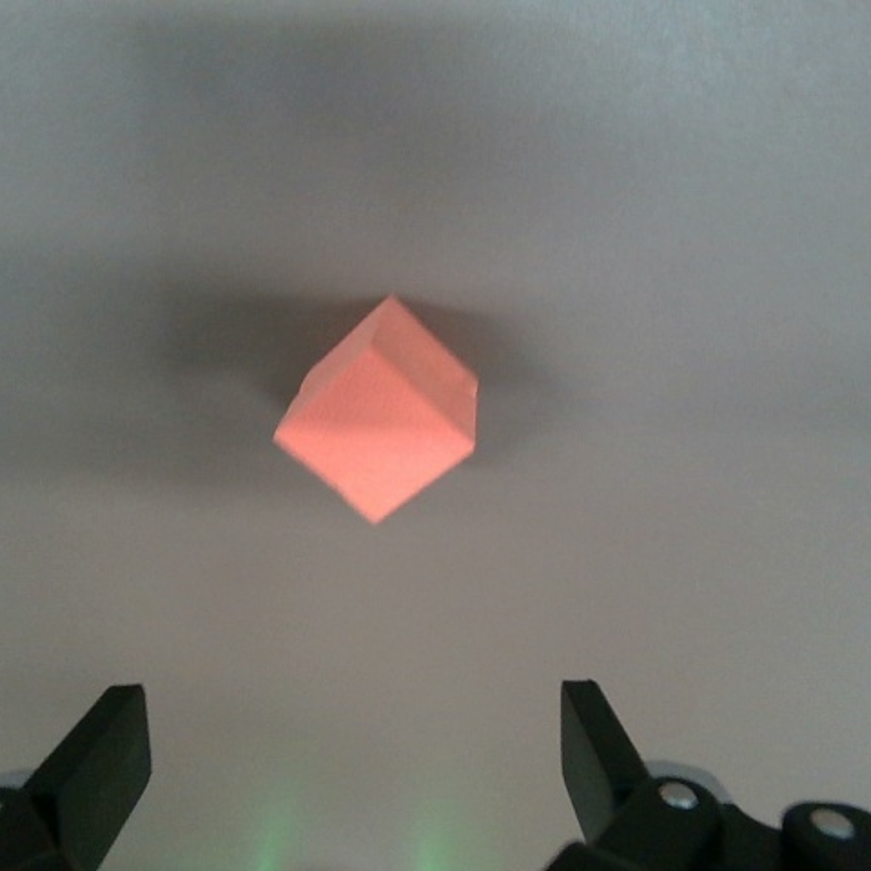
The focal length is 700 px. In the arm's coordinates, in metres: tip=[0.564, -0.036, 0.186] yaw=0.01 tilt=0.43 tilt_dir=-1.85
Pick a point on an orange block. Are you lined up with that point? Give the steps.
Orange block: at (378, 409)
Where the gripper would land: (413, 420)
Gap right in the image ≈ -0.014 m
Gap up in the image ≈ 0.005 m
Image right, in the arm's axes = (cos(yaw), sin(yaw)) = (cos(0.01), sin(0.01)) = (1.000, 0.010)
Image up, in the arm's axes = (-sin(yaw), cos(yaw)) = (-0.010, 1.000)
Move = gap right · image right + gap up · image up = -0.014 · (1.000, 0.010) + 0.005 · (-0.010, 1.000) = (-0.014, 0.005) m
New position = tip + move = (0.564, -0.036) + (-0.014, 0.005) = (0.550, -0.031) m
Length of the move = √((-0.014)² + 0.005²) = 0.015 m
Lined up (within 0.02 m)? 0.015 < 0.02, so yes
